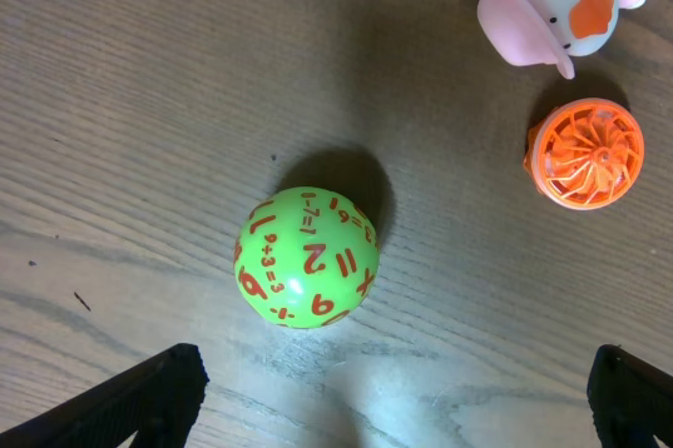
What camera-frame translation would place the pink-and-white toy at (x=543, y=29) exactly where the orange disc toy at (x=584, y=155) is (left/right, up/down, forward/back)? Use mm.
29 mm to the right, 46 mm down and 26 mm forward
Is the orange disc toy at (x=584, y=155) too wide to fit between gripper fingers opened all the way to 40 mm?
yes
